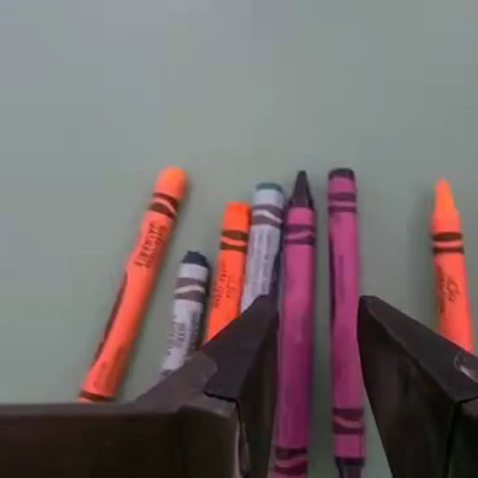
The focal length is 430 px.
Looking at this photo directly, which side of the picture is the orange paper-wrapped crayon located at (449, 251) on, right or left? Right.
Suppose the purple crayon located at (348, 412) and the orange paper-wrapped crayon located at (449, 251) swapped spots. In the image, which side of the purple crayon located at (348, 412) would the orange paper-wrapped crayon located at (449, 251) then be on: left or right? Left.
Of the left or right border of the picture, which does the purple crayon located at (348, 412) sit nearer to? Right.
